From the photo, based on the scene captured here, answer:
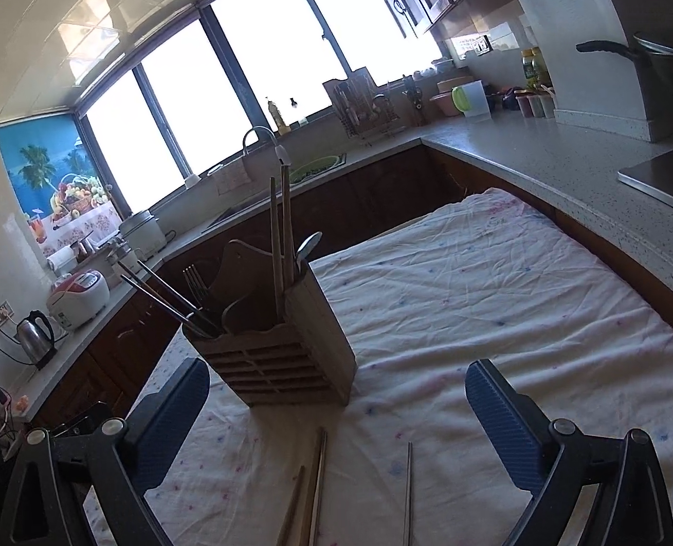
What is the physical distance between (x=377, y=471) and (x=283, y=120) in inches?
73.19

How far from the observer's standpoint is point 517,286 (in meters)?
0.34

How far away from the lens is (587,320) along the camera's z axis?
0.794 ft

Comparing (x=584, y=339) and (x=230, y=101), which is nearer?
(x=584, y=339)

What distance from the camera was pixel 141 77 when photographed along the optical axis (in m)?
1.67

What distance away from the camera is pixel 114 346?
1.05 meters

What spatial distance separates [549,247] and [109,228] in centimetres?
257.1

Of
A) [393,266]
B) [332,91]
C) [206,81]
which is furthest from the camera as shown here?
[206,81]

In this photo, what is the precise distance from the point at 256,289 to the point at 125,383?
1146 mm

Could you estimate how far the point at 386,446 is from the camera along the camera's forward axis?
0.812 ft

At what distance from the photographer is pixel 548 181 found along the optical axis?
405 millimetres

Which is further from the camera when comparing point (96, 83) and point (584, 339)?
point (96, 83)

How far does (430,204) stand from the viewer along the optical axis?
4.414ft

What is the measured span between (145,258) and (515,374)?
77.81 inches

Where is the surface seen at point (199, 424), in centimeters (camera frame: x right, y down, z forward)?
(-18.5, 20.5, 36.6)

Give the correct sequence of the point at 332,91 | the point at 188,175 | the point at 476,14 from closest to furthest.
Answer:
the point at 476,14 < the point at 332,91 < the point at 188,175

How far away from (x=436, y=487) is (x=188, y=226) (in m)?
2.19

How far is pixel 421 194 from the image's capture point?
1.33m

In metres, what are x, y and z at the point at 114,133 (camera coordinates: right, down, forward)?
(-1.754, -1.095, 1.867)

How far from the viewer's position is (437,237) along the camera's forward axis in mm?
528

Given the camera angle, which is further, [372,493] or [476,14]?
[476,14]

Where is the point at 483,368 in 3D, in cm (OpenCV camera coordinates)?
(5.0, 3.3, 9.7)

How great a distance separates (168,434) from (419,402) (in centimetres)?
24.7
